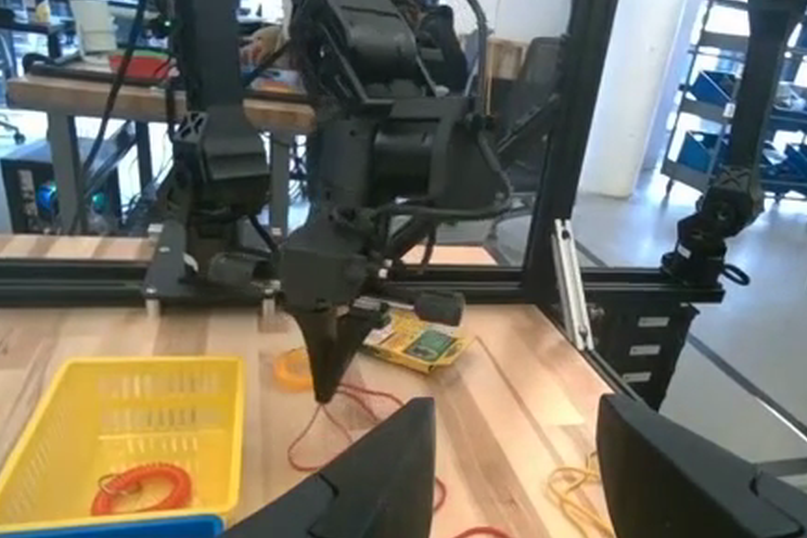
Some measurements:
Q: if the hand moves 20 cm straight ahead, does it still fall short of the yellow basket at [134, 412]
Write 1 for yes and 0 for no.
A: 1
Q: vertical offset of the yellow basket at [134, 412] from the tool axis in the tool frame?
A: Down by 148 mm.
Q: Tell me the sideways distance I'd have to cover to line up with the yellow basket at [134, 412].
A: Left by 243 mm.
